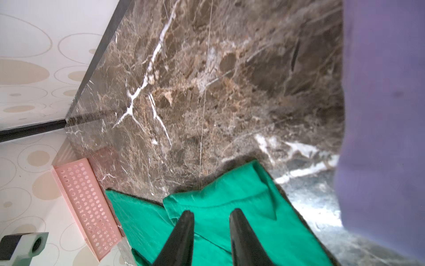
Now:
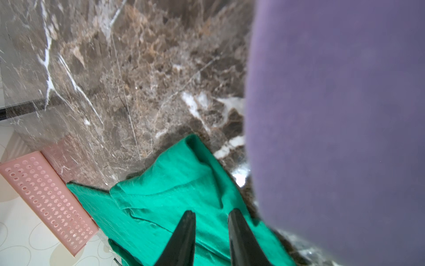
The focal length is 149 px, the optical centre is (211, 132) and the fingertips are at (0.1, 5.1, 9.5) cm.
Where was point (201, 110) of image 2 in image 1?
[269, 147]
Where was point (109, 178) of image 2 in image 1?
[158, 189]
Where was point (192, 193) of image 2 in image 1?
[248, 206]
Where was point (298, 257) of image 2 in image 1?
out of view
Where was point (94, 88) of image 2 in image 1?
[173, 119]
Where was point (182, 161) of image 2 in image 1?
[246, 180]
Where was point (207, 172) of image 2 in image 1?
[265, 190]
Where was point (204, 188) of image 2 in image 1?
[261, 203]
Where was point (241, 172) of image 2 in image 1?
[296, 195]
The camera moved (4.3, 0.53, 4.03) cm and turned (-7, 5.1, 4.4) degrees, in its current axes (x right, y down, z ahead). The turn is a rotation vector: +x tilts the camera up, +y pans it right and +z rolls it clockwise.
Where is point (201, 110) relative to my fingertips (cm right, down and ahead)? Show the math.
Same point in image 1: (269, 147)
Lens distortion: small
Without the rotation = (269, 147) rotated by (7, -5.1, -4.4) degrees = (254, 125)
Shift in x = 254 - 201 = 53 px
Pixels from centre = 254 - 211 = 43 px
Depth = (focal length × move right - pixels from centre × move ahead) / shift = (149 × 4.3 - 43 × 4.03) / 53 = (640.7 - 173.29) / 53 = 467.41 / 53 = 8.8 cm
Right of the camera = (x - centre x) × depth / focal length = (201 - 211) × 8.8 / 149 = -0.6 cm
Down from the camera = (y - centre y) × depth / focal length = (110 - 132) × 8.8 / 149 = -1.3 cm
From the fingertips = (right, down, depth) - fingertips = (-0.6, -1.3, 8.8) - (0.1, 5.1, 9.5) = (-0.7, -6.4, -0.7) cm
Between the fingers? no
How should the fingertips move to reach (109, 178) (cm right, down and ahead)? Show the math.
Same point in image 1: (158, 189)
Lens distortion: small
Without the rotation = (158, 189) rotated by (7, -5.1, -4.4) degrees = (149, 175)
Shift in x = 149 - 109 = 40 px
Pixels from centre = 149 - 211 = -62 px
Depth = (focal length × move right - pixels from centre × move ahead) / shift = (149 × 4.3 - (-62) × 4.03) / 40 = (640.7 - (-249.86)) / 40 = 890.56 / 40 = 22.3 cm
Right of the camera ≈ -15.4 cm
Down from the camera ≈ 6.4 cm
From the fingertips = (right, down, depth) - fingertips = (-15.4, 6.4, 22.3) - (0.1, 5.1, 9.5) = (-15.5, 1.3, 12.8) cm
Between the fingers? no
